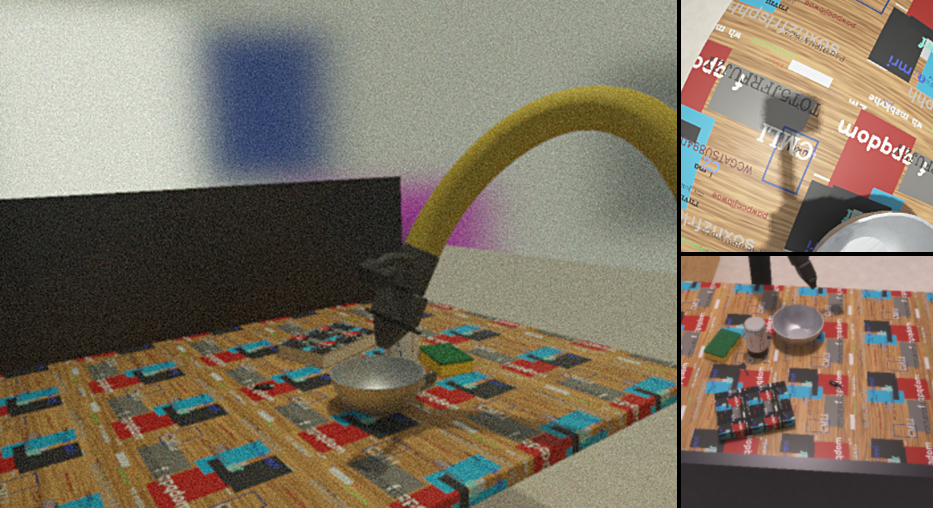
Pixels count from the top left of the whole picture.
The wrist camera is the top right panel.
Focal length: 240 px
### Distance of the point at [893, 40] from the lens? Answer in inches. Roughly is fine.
11 inches

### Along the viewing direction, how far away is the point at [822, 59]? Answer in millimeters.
266 millimeters

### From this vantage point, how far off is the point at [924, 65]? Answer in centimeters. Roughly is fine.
28 centimeters

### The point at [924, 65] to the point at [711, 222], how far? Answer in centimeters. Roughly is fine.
31 centimeters

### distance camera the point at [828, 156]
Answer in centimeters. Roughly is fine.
26 centimeters

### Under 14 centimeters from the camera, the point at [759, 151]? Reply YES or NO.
NO

